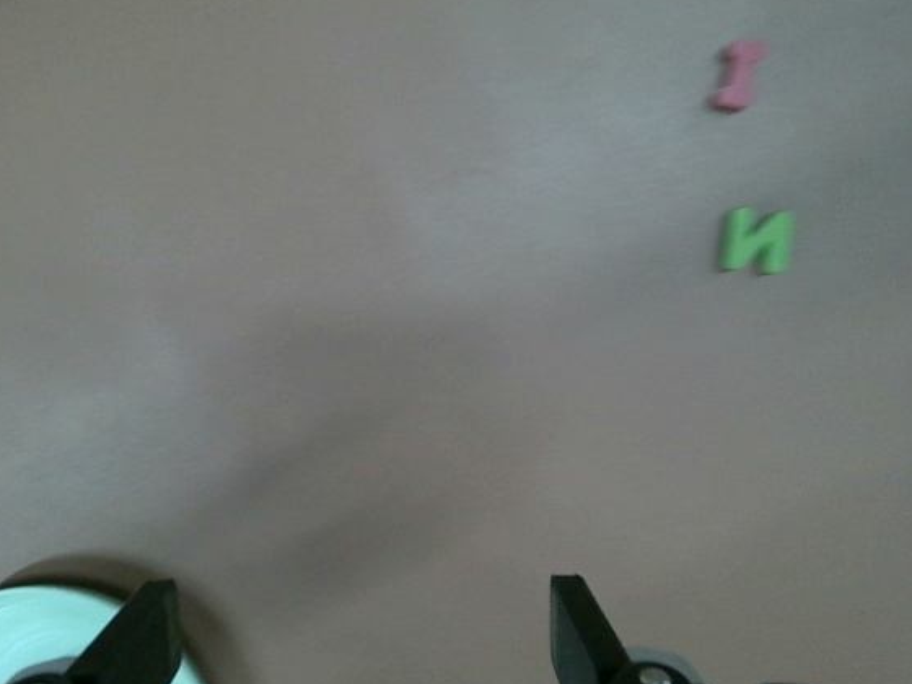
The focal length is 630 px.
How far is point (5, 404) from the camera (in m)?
0.363
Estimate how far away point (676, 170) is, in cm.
32.8
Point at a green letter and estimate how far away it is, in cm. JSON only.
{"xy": [766, 243], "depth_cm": 32.3}
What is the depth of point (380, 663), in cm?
37.2
